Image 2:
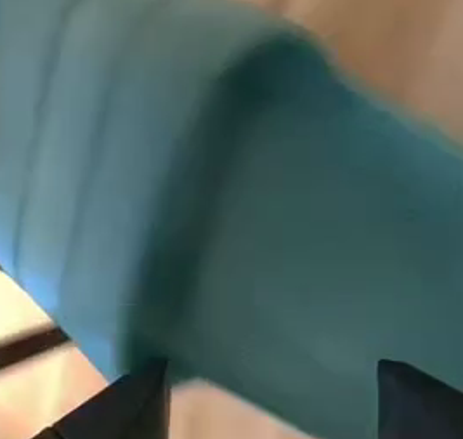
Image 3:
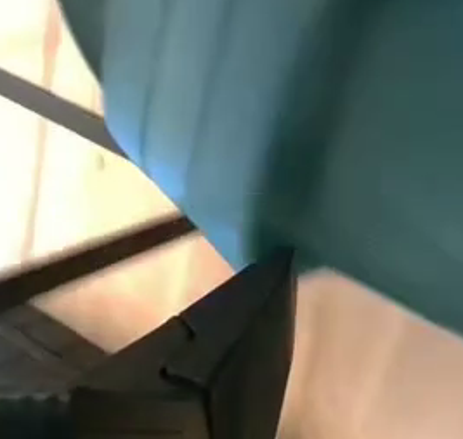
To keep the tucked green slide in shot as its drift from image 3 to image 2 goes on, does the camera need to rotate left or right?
left
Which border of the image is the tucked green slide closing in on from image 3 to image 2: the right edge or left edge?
left edge
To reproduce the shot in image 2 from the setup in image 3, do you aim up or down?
up
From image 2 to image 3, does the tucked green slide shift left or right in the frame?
right
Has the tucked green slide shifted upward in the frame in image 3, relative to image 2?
yes
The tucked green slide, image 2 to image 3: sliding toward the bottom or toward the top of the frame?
toward the top
